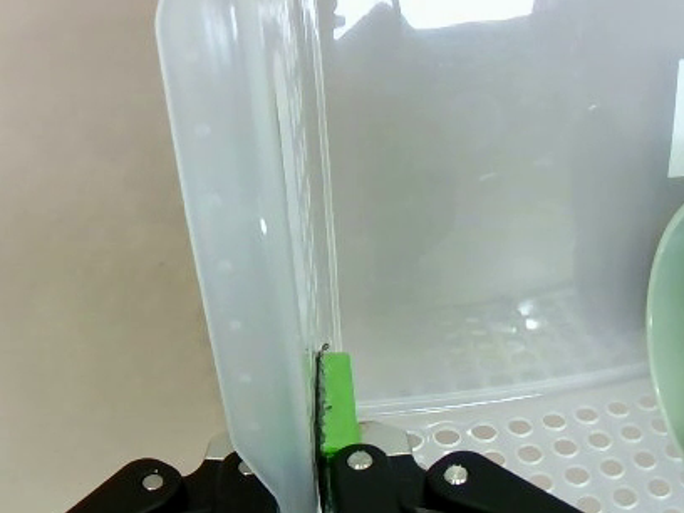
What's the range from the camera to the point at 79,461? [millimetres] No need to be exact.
235 millimetres

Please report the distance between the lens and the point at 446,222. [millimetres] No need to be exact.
179 millimetres

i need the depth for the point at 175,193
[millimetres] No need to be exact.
179 millimetres

